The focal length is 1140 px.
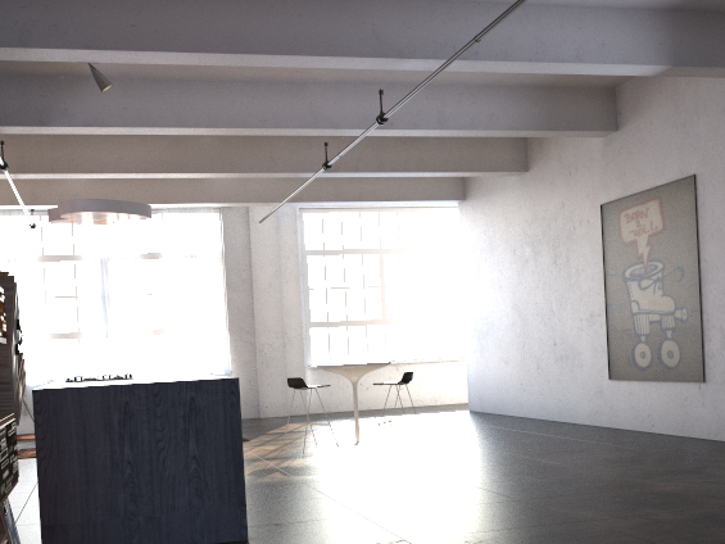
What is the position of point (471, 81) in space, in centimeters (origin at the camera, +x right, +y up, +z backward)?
(120, 208, -1262)

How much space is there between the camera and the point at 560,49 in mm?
9885

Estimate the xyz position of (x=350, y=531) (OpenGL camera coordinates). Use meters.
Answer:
(-0.07, -1.55, -6.72)

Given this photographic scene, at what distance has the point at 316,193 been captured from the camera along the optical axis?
716 inches

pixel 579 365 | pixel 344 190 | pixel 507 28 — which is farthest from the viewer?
pixel 344 190

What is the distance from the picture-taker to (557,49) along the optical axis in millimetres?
9881

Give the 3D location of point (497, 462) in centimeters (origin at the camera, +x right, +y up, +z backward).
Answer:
(123, -173, -1020)

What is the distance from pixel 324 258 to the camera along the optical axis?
21.2 meters

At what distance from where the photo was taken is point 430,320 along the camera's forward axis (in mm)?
21567

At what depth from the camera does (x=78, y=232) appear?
66.1 ft

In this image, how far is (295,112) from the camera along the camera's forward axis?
1232 cm

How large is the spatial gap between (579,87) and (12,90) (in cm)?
606

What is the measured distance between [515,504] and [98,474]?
8.83ft

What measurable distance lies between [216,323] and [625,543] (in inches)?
596

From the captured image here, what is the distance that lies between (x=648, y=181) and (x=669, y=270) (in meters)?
1.07

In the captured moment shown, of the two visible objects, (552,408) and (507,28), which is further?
(552,408)

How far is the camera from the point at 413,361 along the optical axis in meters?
21.3

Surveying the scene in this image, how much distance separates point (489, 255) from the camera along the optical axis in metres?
17.6

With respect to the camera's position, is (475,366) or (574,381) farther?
(475,366)

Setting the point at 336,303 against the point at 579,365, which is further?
the point at 336,303

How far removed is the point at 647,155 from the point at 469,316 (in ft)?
22.1

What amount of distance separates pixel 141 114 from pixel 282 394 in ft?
30.6

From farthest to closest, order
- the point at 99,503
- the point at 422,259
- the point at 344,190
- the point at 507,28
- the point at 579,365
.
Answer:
the point at 422,259 → the point at 344,190 → the point at 579,365 → the point at 507,28 → the point at 99,503
